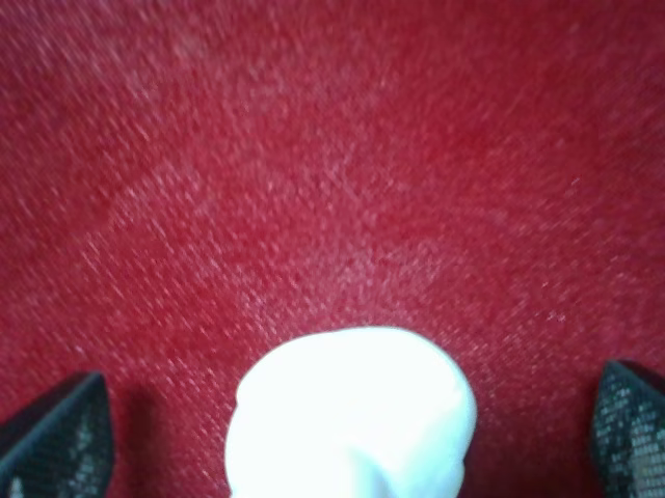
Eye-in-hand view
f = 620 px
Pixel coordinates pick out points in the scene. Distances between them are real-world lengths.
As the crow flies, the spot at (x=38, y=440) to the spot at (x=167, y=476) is 5.4 cm.
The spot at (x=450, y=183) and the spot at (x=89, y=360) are 8.7 cm apart.
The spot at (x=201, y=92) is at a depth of 13.4 cm.
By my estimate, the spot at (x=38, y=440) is 8.9 cm from the camera.
